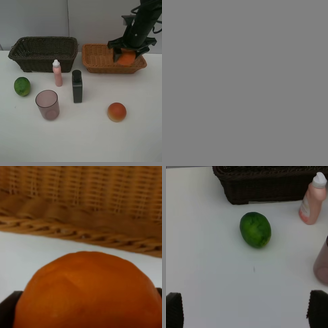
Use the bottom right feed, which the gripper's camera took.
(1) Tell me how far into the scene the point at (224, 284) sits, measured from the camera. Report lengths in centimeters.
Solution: 39.8 centimeters
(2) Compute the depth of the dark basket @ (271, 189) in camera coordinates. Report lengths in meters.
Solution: 0.499 meters
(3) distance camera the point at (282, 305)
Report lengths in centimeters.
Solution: 37.7 centimeters
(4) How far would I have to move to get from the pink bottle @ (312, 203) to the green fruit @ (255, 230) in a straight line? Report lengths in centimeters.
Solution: 14.0 centimeters
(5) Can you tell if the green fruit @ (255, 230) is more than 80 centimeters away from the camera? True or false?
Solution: False
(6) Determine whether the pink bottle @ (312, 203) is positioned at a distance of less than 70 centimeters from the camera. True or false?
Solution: True
